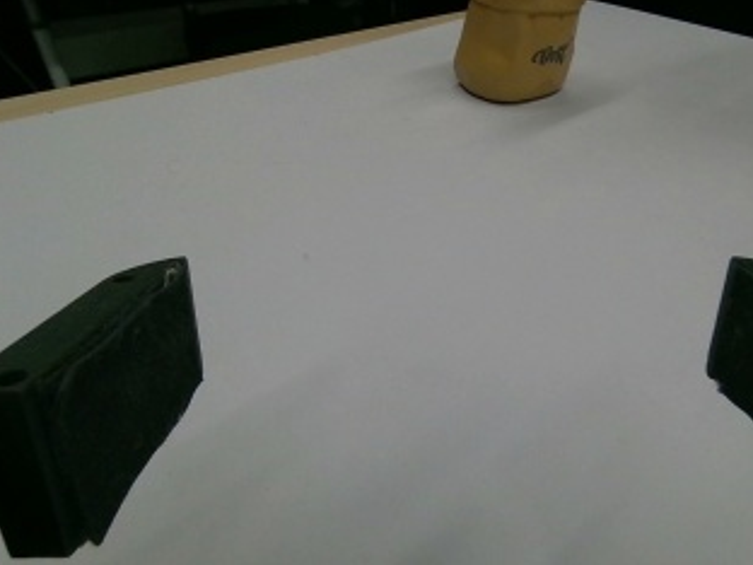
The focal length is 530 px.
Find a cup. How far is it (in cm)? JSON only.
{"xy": [522, 44], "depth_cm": 33.8}
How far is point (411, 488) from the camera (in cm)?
14.7
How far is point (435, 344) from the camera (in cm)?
19.0
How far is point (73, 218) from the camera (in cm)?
24.1
